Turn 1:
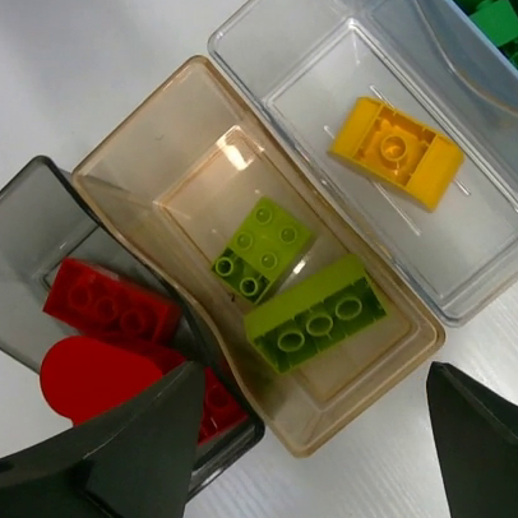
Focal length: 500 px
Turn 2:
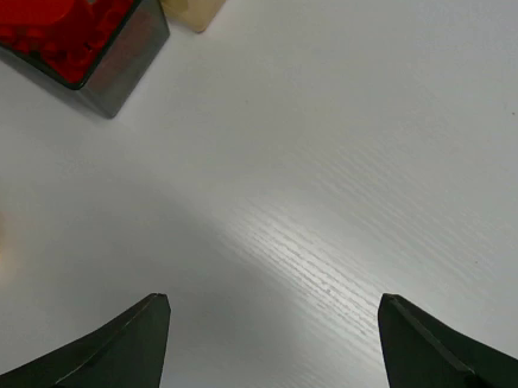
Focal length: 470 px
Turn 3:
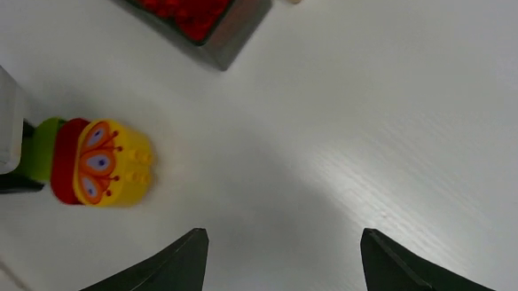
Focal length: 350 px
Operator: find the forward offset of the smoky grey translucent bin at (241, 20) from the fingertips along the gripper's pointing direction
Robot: About 18.3 cm, forward only.
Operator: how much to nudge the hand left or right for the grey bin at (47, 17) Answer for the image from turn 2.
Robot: Roughly 12.2 cm left for the grey bin at (47, 17).
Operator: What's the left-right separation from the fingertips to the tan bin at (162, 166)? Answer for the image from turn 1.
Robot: Looks like 7.9 cm left.
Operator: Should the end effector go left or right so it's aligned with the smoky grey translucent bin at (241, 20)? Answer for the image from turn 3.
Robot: Easy: left.
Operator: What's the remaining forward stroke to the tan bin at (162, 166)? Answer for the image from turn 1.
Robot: Around 14.0 cm forward.
